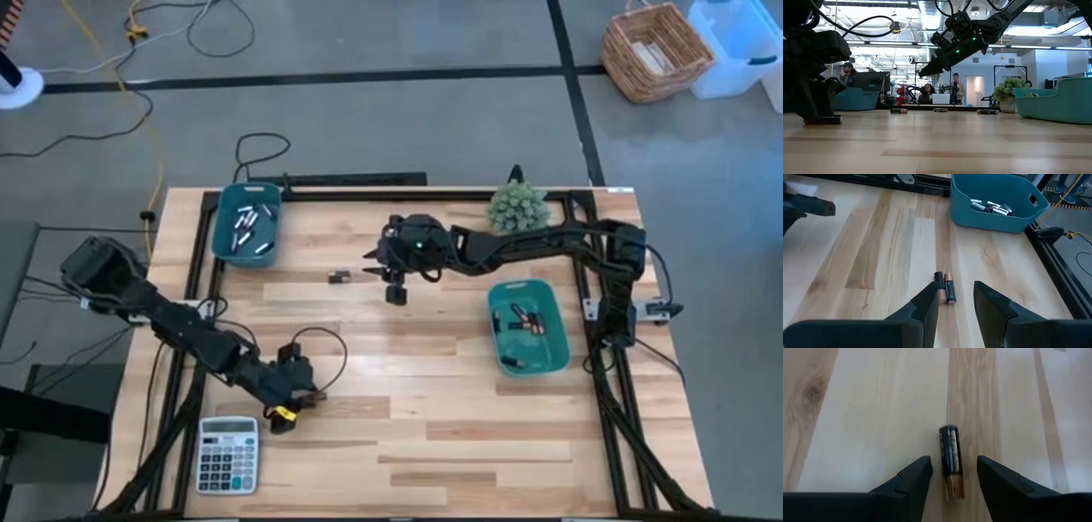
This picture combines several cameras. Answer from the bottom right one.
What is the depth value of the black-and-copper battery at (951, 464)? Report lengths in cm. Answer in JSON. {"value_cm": 9.9}
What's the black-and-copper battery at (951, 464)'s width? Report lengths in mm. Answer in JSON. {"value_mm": 12}
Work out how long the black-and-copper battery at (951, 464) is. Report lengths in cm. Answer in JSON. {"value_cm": 4.7}
